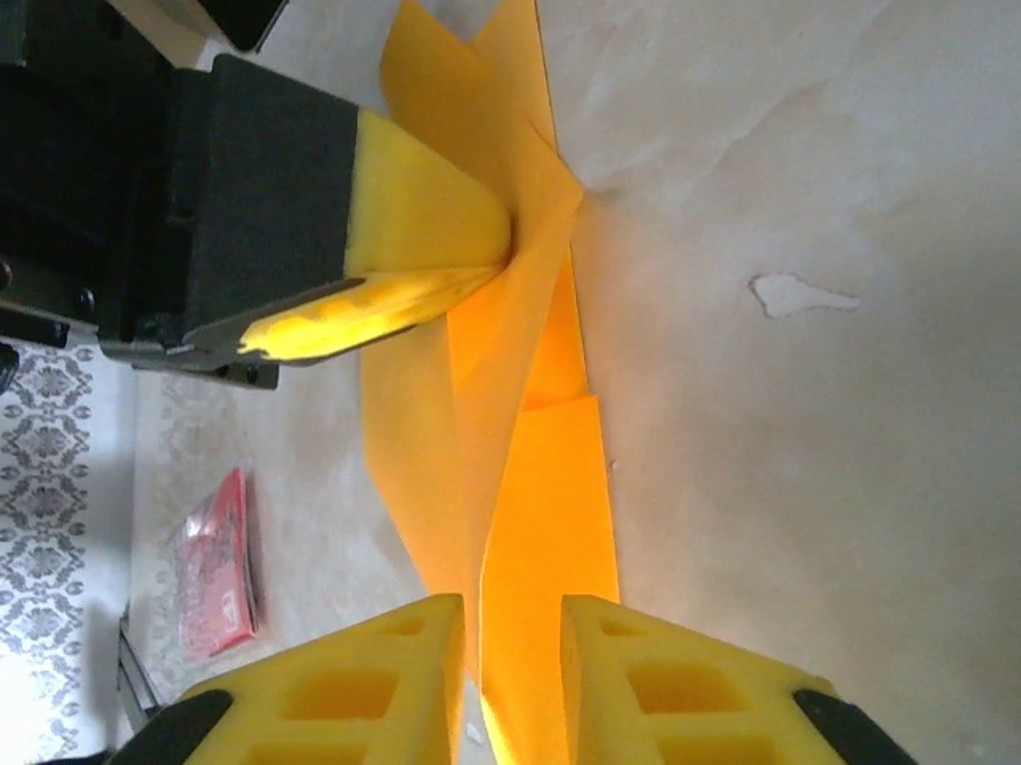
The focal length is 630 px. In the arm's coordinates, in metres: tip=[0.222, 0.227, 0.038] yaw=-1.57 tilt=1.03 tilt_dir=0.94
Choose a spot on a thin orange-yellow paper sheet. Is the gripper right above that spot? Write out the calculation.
Thin orange-yellow paper sheet: at (484, 439)
Where the gripper would land: (650, 595)
Gap right in the picture ≈ -0.038 m
Gap up in the picture ≈ 0.028 m
Picture right, in the arm's axes = (cos(yaw), sin(yaw)) = (cos(-1.57), sin(-1.57)) = (0.001, -1.000)
Picture up, in the arm's axes = (-sin(yaw), cos(yaw)) = (1.000, 0.001)
Move = gap right · picture right + gap up · picture up = -0.038 · (0.001, -1.000) + 0.028 · (1.000, 0.001) = (0.028, 0.038) m
Goal = tip + move = (0.222, 0.227) + (0.028, 0.038) = (0.250, 0.265) m
Distance to move = √(0.028² + 0.038²) = 0.047 m
Lined up (within 0.02 m)? 0.047 ≥ 0.02, so no
